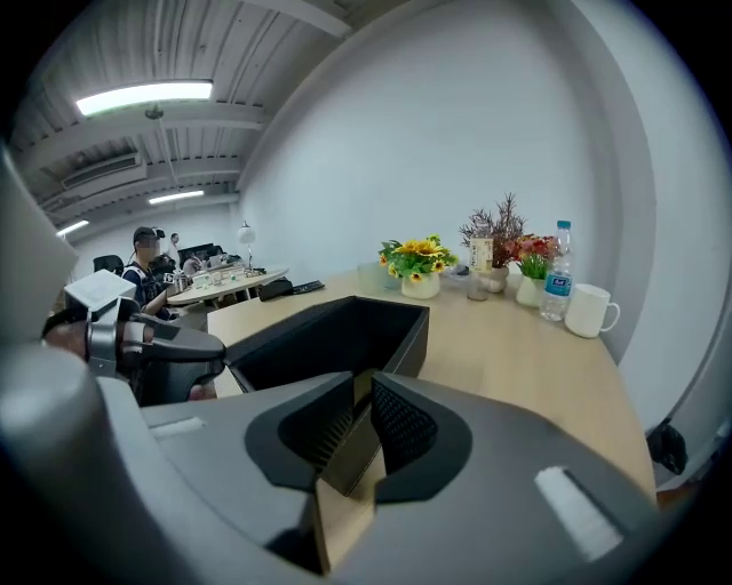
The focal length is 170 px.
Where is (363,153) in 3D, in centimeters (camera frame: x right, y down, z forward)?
(-2.4, -90.6, 95.7)

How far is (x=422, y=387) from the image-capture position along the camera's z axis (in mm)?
83

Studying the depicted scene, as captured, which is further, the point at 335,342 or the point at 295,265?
the point at 295,265

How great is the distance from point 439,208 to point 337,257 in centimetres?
88.2

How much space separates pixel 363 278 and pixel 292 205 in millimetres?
1666

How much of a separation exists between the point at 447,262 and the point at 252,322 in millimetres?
574

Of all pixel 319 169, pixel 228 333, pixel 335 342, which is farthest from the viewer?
pixel 319 169

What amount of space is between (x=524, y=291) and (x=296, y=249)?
1949 mm

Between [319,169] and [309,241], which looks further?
[309,241]

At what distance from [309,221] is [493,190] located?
147.4 cm

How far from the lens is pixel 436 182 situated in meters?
0.752

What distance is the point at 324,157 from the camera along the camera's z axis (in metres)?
1.195

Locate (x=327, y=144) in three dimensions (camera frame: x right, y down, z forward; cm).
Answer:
(-31.6, -118.9, 112.9)

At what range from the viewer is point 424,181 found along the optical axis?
2.580ft

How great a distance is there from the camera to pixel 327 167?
1.198 metres

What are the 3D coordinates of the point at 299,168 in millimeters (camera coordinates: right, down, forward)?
(-679, -1235, 1452)

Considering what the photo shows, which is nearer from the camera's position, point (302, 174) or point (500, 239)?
point (500, 239)

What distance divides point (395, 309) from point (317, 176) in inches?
61.16

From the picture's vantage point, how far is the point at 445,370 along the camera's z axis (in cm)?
22.5

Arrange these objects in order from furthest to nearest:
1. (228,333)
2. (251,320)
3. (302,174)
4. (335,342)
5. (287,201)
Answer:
(287,201) > (302,174) > (251,320) > (228,333) > (335,342)

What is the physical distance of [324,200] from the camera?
4.370 feet

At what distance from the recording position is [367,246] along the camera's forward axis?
1168 millimetres

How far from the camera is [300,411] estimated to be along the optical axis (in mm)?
63
